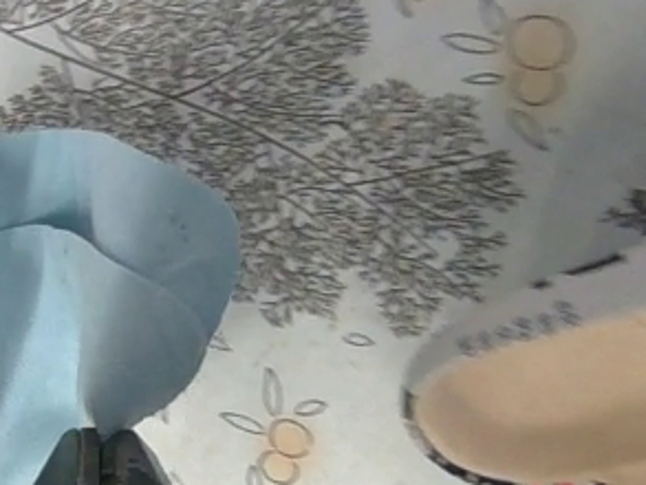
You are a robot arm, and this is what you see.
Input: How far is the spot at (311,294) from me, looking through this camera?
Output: Its depth is about 0.210 metres.
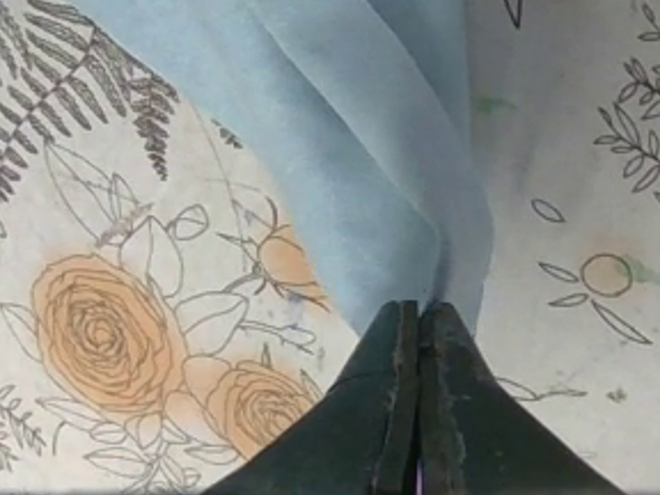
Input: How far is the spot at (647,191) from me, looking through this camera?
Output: Its depth is about 0.155 metres.
